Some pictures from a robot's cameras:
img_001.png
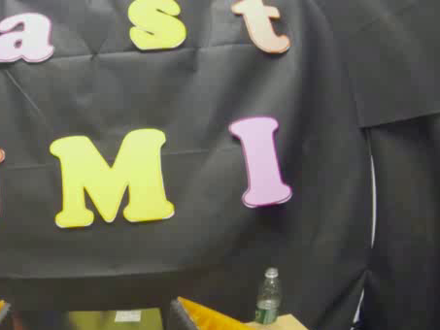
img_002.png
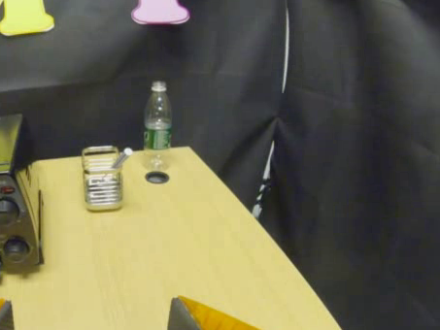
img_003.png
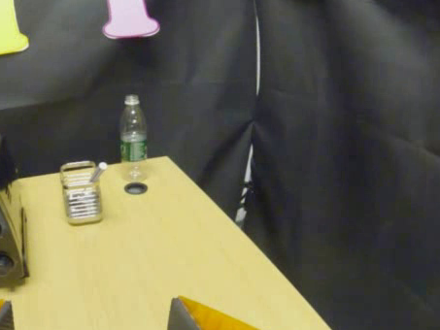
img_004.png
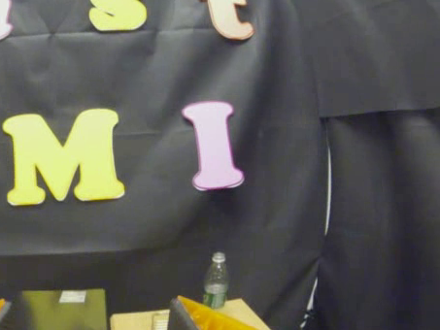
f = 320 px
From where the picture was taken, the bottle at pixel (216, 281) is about 29 in away.
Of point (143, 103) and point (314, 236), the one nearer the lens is point (143, 103).
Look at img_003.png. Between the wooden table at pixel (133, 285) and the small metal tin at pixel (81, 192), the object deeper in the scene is the small metal tin.
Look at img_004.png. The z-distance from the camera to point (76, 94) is 33 in.
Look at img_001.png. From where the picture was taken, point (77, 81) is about 34 in away.
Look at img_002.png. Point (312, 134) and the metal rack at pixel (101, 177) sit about 30 in from each other.
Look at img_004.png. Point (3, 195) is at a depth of 28 in.
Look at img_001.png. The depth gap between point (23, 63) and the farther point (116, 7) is 6 in.
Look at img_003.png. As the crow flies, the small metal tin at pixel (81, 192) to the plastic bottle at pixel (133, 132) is 9 in.
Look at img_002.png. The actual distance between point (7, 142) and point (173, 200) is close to 13 in.
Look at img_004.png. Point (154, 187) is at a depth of 36 in.
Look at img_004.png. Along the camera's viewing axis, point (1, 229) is 27 in out.
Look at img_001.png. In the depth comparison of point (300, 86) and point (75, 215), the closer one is point (75, 215).
